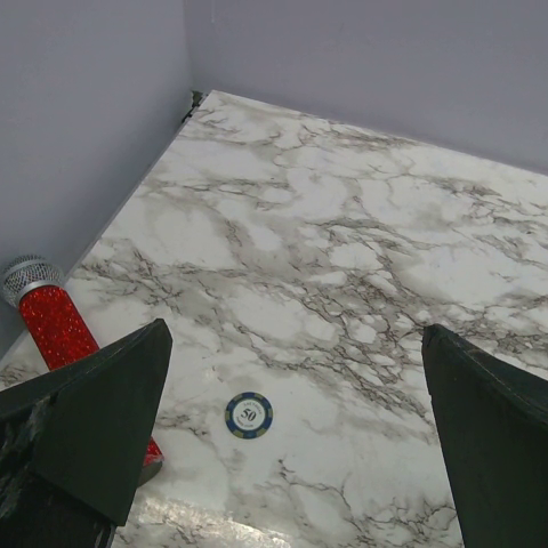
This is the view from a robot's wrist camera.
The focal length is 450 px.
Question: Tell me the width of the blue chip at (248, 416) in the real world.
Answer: Best guess: 39 millimeters.

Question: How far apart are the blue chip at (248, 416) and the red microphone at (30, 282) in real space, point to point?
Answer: My estimate is 218 millimeters.

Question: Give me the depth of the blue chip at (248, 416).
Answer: Roughly 374 millimeters from the viewpoint.

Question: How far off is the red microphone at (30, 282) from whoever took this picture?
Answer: Roughly 378 millimeters from the viewpoint.

